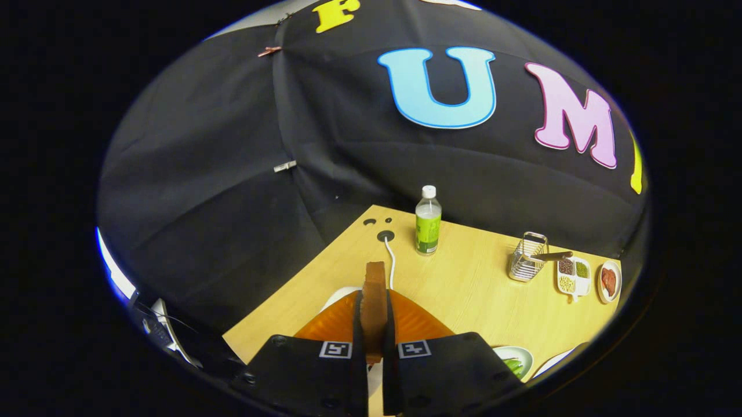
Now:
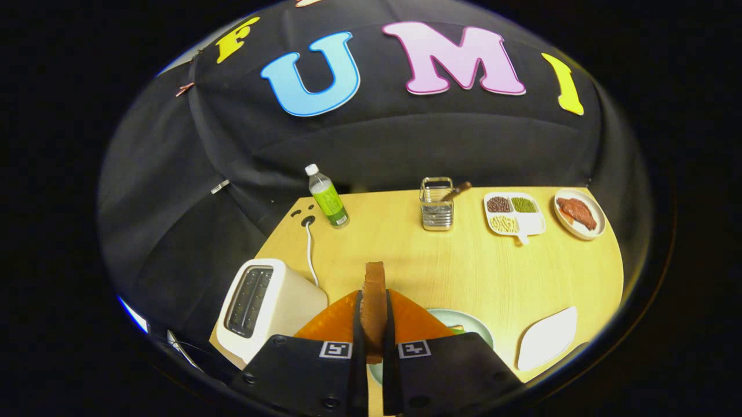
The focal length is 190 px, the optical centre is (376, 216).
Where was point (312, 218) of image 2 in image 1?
[390, 233]
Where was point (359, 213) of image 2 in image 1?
[446, 244]
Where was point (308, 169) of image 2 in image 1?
[426, 190]
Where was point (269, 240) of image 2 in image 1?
[335, 243]
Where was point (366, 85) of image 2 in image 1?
[497, 116]
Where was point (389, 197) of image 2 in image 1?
[475, 233]
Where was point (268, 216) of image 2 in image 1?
[326, 210]
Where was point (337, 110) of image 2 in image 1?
[460, 130]
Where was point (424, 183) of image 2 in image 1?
[524, 235]
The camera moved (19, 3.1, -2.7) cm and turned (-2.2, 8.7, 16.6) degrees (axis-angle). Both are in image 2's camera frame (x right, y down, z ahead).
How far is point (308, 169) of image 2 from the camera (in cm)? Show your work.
Match in image 1: (426, 190)
Lens distortion: too large to triangulate
Depth: about 43.0 cm
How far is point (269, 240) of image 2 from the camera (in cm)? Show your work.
Match in image 1: (335, 243)
Lens distortion: too large to triangulate
Depth: about 58.5 cm
